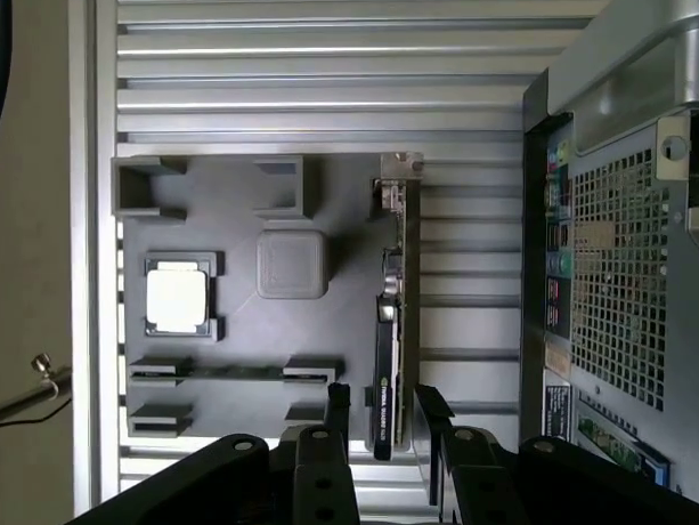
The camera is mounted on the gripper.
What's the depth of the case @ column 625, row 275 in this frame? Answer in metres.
It's 0.209 metres away.
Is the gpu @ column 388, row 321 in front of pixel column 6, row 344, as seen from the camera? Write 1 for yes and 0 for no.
1
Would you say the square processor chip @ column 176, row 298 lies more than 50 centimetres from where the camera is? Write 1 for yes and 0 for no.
0
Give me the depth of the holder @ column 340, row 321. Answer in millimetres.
About 327 millimetres from the camera.
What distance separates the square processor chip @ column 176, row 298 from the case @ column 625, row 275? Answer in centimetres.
Looks like 27.7 centimetres.
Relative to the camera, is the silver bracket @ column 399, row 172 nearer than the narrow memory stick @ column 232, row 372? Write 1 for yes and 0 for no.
1
